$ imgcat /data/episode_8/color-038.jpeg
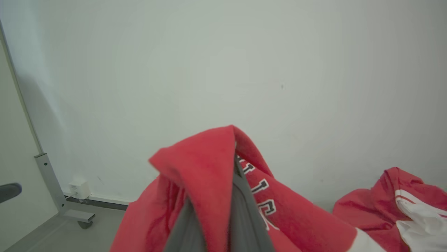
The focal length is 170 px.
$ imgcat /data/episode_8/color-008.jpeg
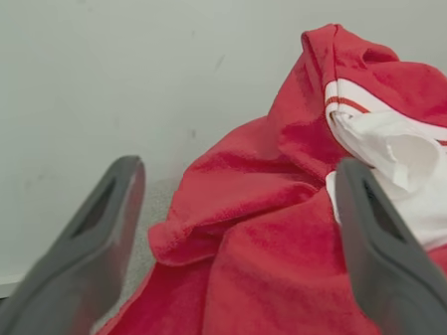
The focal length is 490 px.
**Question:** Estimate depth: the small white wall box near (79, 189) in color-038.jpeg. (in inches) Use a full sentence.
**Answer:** In camera coordinates, the small white wall box near (79, 189) in color-038.jpeg has a depth of 34.2 inches.

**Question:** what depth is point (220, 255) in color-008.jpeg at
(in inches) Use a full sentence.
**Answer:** Along the camera's viewing axis, point (220, 255) in color-008.jpeg is 8.1 inches out.

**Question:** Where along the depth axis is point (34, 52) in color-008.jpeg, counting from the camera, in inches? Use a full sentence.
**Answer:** Point (34, 52) in color-008.jpeg lies at roughly 19.8 inches from the camera.

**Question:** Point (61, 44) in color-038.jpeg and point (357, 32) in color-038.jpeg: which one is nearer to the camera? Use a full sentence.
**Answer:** Checking point (61, 44) in color-038.jpeg against point (357, 32) in color-038.jpeg, the one with less depth is point (357, 32) in color-038.jpeg.

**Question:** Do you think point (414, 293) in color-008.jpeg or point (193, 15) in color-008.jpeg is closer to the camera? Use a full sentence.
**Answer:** Of the two, point (414, 293) in color-008.jpeg and point (193, 15) in color-008.jpeg, the one nearest the camera is point (414, 293) in color-008.jpeg.

